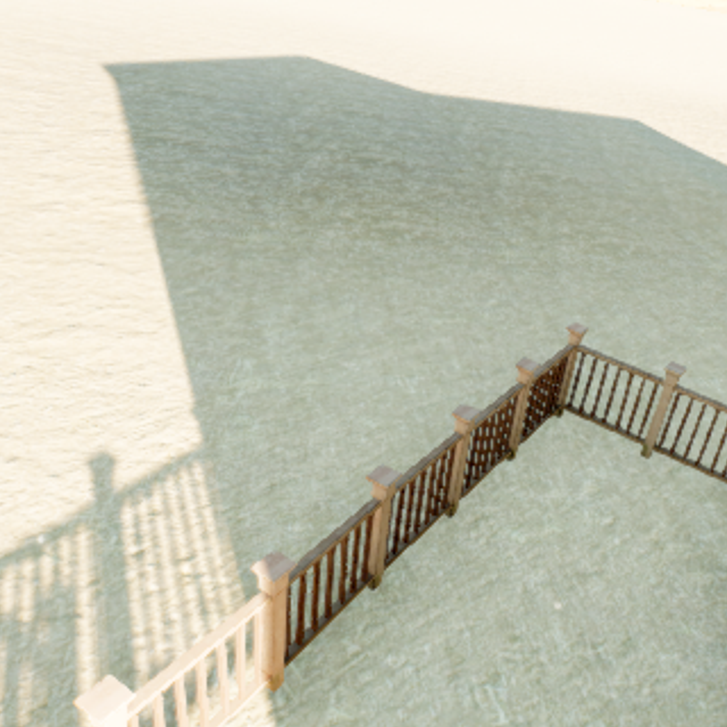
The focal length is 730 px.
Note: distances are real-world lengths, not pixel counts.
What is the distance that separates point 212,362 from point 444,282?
3.52m

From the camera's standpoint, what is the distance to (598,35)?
41.9m

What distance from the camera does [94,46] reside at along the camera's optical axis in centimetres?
2014

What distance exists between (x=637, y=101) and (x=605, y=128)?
588 cm

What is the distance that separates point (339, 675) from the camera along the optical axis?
4.69 m

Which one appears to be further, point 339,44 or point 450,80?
point 339,44

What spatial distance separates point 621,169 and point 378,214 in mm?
7398

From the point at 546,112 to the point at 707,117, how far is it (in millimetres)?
7275

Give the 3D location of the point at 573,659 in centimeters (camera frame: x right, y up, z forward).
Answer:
(145, -205, 479)

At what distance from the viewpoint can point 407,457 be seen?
6614 millimetres

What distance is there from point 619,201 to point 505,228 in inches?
140

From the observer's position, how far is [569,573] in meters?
5.46

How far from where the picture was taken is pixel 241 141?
14508 mm

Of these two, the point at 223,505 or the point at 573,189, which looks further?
the point at 573,189

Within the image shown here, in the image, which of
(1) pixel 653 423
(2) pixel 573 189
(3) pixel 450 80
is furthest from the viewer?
(3) pixel 450 80

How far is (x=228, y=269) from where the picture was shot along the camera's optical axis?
9685 mm

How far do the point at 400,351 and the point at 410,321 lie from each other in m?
0.74

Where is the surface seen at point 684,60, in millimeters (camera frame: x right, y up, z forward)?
(17530, 16591, 37428)

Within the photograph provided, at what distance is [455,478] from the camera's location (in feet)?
18.9

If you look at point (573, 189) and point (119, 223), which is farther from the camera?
point (573, 189)

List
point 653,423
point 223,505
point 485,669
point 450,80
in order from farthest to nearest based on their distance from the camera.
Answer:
point 450,80, point 653,423, point 223,505, point 485,669

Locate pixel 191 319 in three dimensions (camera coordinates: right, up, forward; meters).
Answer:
(-1.79, 0.48, 8.52)

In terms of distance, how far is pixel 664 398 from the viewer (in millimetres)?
6433
